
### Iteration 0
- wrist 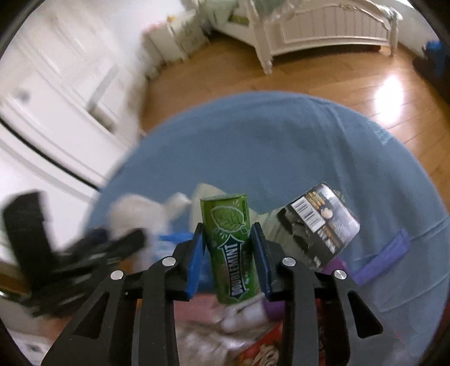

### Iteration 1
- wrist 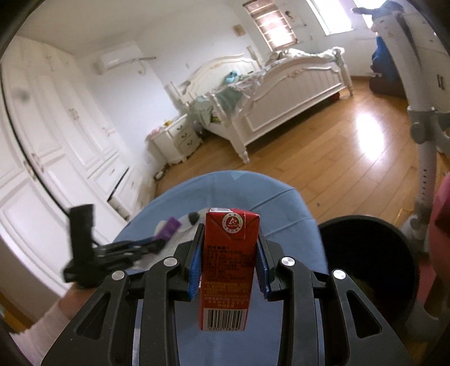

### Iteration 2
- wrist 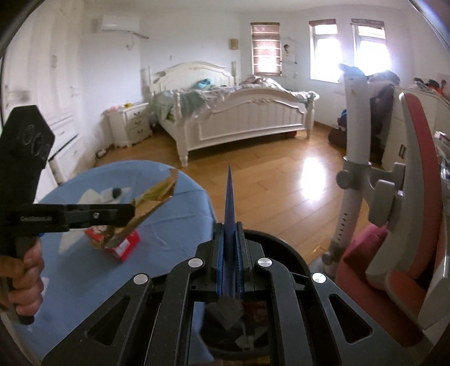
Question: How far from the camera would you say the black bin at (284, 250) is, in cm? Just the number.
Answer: 34.3

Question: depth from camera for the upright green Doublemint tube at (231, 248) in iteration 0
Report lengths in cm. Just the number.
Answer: 10.4

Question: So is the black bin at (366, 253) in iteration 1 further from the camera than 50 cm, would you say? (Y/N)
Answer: N

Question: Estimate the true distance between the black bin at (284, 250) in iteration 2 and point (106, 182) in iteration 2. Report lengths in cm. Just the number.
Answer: 46.3

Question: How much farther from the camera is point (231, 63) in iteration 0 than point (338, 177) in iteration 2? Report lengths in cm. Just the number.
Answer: 98.3

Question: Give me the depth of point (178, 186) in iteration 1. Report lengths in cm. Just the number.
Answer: 51.2

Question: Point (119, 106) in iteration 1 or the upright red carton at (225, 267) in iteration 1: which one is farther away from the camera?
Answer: point (119, 106) in iteration 1

